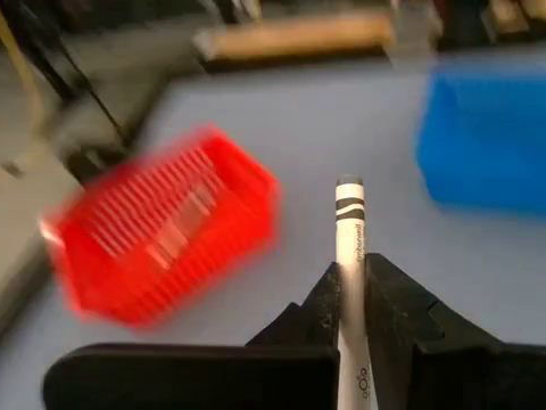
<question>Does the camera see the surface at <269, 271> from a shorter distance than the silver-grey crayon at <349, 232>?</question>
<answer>no</answer>
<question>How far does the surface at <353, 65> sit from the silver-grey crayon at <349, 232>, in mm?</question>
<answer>388</answer>
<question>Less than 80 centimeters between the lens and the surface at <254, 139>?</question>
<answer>yes</answer>
